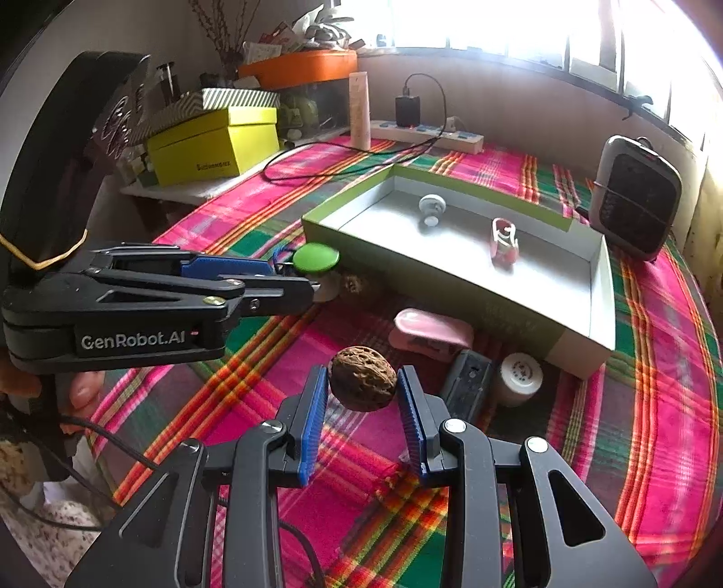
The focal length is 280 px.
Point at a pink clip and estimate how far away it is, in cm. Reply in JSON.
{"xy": [438, 338], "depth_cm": 14.5}
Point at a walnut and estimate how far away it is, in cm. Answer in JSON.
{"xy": [362, 378], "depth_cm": 11.0}
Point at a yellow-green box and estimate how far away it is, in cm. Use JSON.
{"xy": [222, 144], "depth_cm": 37.8}
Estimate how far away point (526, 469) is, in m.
0.057
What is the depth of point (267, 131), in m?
0.452
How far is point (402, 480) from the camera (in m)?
0.115
